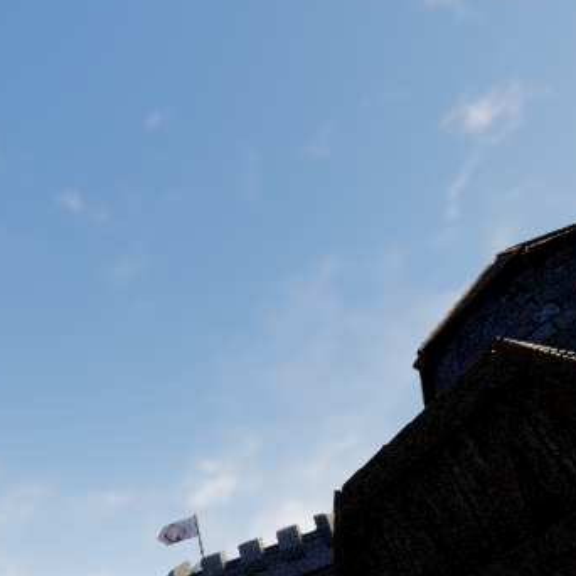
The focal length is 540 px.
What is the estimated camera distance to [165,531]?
1394 inches

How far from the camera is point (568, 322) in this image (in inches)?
343

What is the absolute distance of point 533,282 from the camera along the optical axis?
9.35m

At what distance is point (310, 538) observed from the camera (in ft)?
104

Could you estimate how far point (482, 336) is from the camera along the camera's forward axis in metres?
9.66

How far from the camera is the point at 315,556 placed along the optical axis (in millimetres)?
30931
